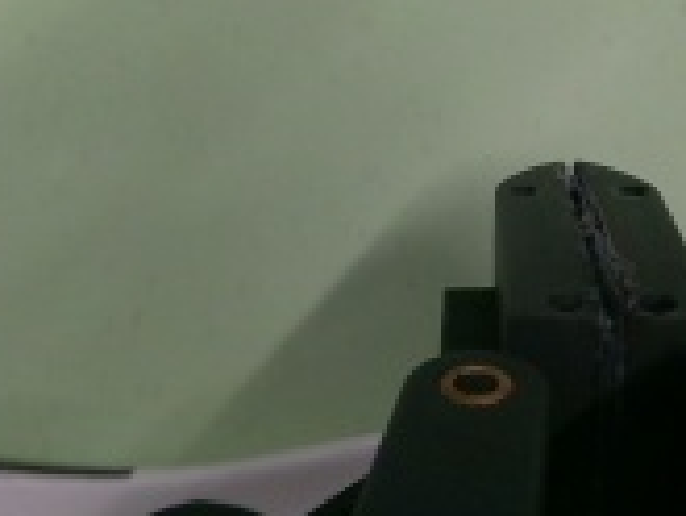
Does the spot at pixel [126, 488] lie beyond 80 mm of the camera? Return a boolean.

true

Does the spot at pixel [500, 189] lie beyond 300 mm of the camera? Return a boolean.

false

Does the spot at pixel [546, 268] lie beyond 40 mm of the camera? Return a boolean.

true

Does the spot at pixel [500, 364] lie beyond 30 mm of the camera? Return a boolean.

true

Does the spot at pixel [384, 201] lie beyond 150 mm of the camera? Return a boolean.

false

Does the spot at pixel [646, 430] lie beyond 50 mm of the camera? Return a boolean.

true

